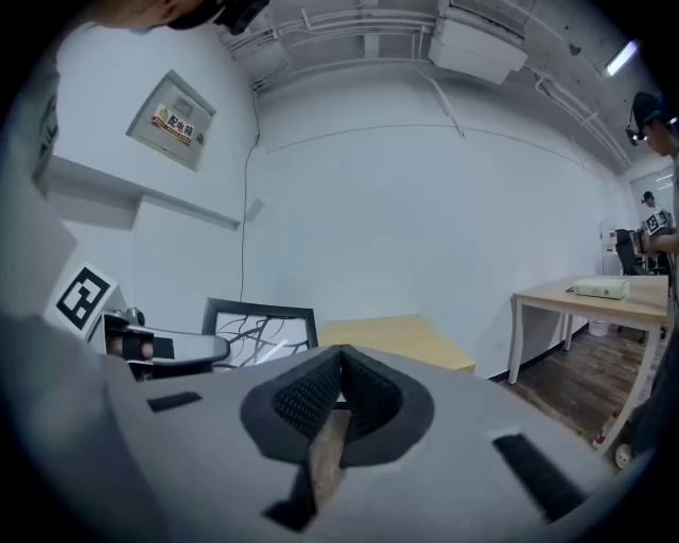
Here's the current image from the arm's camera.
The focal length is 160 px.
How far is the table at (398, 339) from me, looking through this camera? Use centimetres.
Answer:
Estimated at 61.4 centimetres.
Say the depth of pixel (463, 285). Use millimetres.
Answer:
That's 862 millimetres.
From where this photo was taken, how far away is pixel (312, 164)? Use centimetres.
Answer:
106.5 centimetres.
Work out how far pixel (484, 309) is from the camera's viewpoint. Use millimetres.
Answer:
It's about 825 millimetres away.
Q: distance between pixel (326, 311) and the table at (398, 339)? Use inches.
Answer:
Around 20.3 inches.
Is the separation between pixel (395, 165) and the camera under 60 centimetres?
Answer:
no
